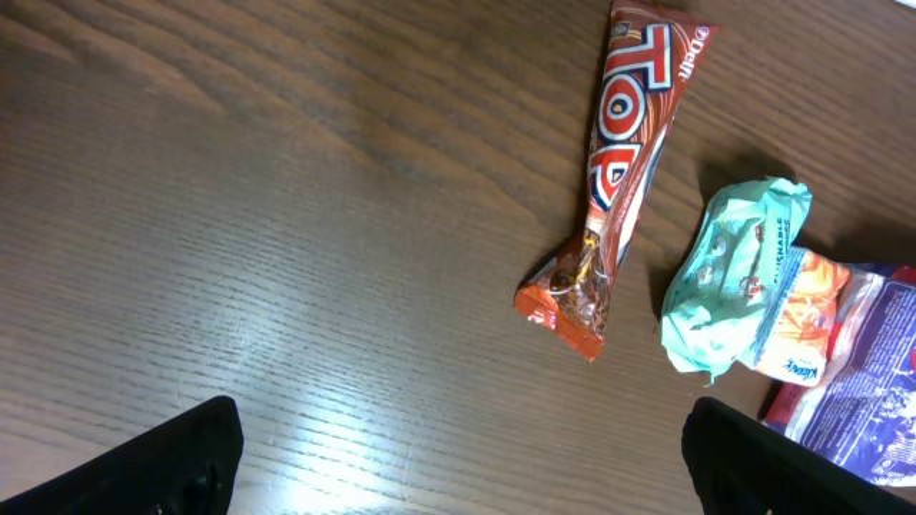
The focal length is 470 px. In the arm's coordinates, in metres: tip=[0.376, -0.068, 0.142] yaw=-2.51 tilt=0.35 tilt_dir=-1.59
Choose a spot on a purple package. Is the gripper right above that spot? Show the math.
Purple package: at (848, 417)
Going straight down, the gripper lands at: (396, 272)
Error right in the image ≈ 0.257 m
Error up in the image ≈ -0.087 m
Image right, in the arm's axes = (cos(yaw), sin(yaw)) = (cos(-2.51), sin(-2.51)) = (-0.807, -0.590)
Image up, in the arm's axes = (-sin(yaw), cos(yaw)) = (0.590, -0.807)
Move = error right × image right + error up × image up = 0.257 × (-0.807, -0.590) + (-0.087) × (0.590, -0.807) = (-0.259, -0.081) m
New position = tip + move = (0.376, -0.068) + (-0.259, -0.081) = (0.117, -0.149) m
Distance to move = √((-0.259)² + (-0.081)²) = 0.271 m
Lined up (within 0.02 m)? 0.271 ≥ 0.02, so no
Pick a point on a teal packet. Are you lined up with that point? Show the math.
Teal packet: at (720, 298)
Going straight down, the gripper lands at: (396, 272)
Error right in the image ≈ 0.165 m
Error up in the image ≈ -0.012 m
Image right, in the arm's axes = (cos(yaw), sin(yaw)) = (cos(-2.51), sin(-2.51)) = (-0.807, -0.590)
Image up, in the arm's axes = (-sin(yaw), cos(yaw)) = (0.590, -0.807)
Move = error right × image right + error up × image up = 0.165 × (-0.807, -0.590) + (-0.012) × (0.590, -0.807) = (-0.140, -0.088) m
New position = tip + move = (0.376, -0.068) + (-0.140, -0.088) = (0.236, -0.156) m
Distance to move = √((-0.140)² + (-0.088)²) = 0.165 m
Lined up (within 0.02 m)? 0.165 ≥ 0.02, so no
